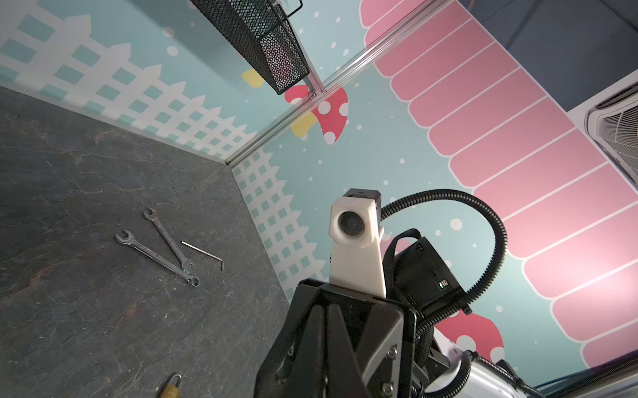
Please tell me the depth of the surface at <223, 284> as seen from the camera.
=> about 20.6in
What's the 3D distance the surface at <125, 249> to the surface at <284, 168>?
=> about 20.5in
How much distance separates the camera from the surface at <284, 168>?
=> about 32.6in
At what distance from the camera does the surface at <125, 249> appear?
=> about 14.9in
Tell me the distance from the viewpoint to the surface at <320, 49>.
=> about 26.4in
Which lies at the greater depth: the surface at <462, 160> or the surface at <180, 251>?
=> the surface at <462, 160>
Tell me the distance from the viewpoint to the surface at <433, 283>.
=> about 8.6in
